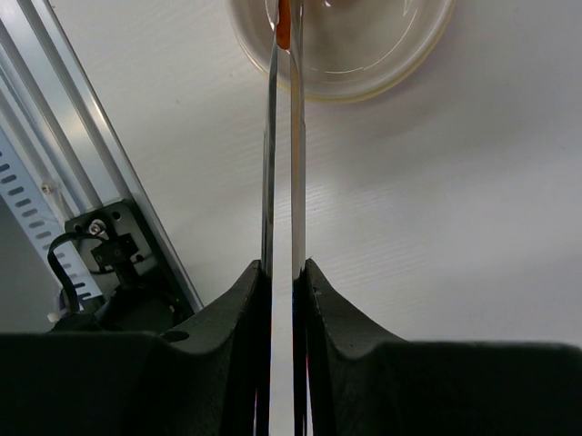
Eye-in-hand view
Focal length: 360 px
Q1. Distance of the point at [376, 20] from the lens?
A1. 20.3 cm

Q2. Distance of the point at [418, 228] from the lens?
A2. 25.5 cm

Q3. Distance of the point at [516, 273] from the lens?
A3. 25.4 cm

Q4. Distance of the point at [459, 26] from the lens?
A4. 20.7 cm

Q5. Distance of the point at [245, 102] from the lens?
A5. 24.4 cm

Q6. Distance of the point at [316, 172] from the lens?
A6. 25.3 cm

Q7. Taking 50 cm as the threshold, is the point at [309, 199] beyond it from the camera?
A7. no

